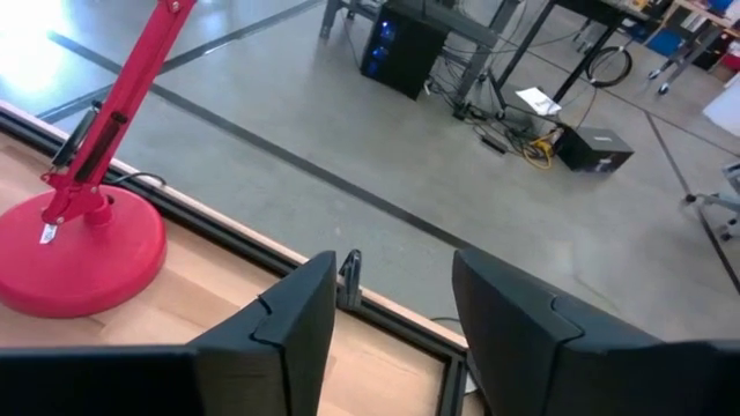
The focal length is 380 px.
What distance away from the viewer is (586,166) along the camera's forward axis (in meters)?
2.699

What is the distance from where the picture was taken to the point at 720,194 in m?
3.018

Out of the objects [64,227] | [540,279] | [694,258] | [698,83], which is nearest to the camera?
[64,227]

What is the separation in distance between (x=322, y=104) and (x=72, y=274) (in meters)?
2.017

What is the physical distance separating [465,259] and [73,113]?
2006 millimetres

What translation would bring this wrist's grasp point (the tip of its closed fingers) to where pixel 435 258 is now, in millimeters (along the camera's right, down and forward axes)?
(293, 225, 1597)

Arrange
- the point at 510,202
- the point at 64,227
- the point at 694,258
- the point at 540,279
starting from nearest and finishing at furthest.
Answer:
the point at 64,227 < the point at 540,279 < the point at 510,202 < the point at 694,258

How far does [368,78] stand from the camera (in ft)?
8.698

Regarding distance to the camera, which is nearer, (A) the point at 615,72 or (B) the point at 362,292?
(B) the point at 362,292

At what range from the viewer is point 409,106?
2563mm

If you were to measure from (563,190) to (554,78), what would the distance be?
5.870ft

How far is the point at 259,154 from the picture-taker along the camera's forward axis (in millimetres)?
1788

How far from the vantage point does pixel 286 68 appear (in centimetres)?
238.5

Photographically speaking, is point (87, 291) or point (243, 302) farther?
point (243, 302)

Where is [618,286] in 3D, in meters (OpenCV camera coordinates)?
(1.338, 0.437, 1.999)

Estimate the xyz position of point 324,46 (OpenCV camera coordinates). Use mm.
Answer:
(-321, -1154, 2750)

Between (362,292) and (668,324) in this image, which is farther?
(668,324)

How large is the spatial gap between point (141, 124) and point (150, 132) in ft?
0.213

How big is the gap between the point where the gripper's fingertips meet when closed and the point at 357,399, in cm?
31.6

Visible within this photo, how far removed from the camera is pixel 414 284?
1.573m

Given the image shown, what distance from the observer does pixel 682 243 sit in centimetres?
251.2

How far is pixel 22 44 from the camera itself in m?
1.775

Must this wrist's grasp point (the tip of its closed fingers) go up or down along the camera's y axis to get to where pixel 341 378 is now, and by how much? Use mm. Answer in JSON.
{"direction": "down", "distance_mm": 158}

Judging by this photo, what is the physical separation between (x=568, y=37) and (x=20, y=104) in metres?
5.326

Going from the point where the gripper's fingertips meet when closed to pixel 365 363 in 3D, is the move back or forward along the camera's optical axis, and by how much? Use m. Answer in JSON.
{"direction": "forward", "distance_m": 0.290}

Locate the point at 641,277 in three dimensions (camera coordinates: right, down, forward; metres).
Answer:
(1.543, 0.416, 2.108)

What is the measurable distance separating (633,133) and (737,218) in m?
1.133
